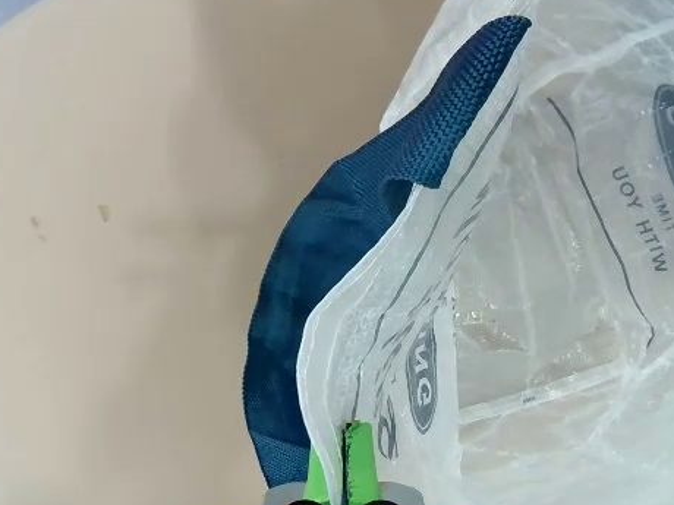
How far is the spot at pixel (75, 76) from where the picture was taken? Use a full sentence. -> The depth of the spot at pixel (75, 76) is 13.6 inches.
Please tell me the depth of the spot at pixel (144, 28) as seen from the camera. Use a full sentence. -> The camera depth at the spot at pixel (144, 28) is 13.8 inches.
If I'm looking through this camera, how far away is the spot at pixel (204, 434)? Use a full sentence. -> In this image, the depth of the spot at pixel (204, 434) is roughly 14.4 inches.
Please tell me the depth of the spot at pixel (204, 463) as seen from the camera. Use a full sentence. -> The estimated depth of the spot at pixel (204, 463) from the camera is 14.4 inches.
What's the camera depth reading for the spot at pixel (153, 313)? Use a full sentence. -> Seen from the camera, the spot at pixel (153, 313) lies at a depth of 14.1 inches.
